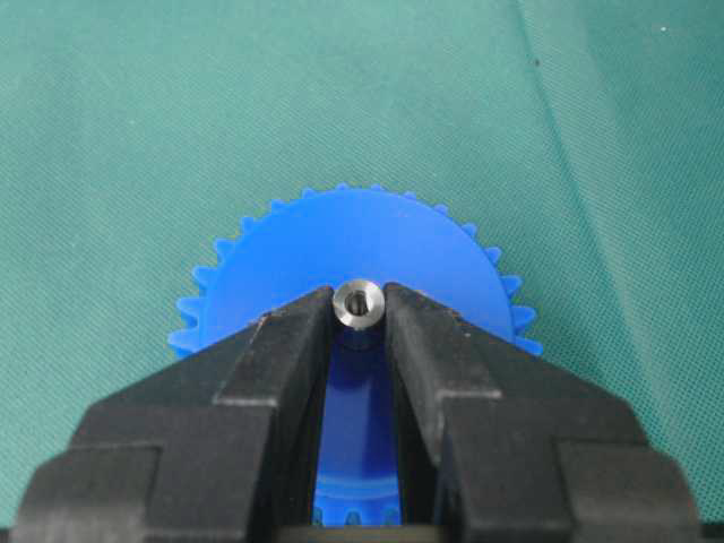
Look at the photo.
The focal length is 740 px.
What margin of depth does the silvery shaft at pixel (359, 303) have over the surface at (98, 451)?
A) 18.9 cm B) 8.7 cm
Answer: B) 8.7 cm
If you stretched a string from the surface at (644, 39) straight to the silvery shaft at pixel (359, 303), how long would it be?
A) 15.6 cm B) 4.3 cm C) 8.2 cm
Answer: A) 15.6 cm
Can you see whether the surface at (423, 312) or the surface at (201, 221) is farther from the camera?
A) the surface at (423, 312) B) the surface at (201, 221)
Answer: B) the surface at (201, 221)
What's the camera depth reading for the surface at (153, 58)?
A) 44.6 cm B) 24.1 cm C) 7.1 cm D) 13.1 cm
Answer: B) 24.1 cm
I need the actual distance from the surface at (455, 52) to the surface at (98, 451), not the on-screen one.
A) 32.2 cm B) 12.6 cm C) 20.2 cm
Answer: C) 20.2 cm
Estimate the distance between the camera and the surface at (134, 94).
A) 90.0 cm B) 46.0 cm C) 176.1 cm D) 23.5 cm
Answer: D) 23.5 cm
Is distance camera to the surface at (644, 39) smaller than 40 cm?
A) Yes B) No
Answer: A) Yes
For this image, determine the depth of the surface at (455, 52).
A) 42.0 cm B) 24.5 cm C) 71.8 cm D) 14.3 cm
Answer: B) 24.5 cm
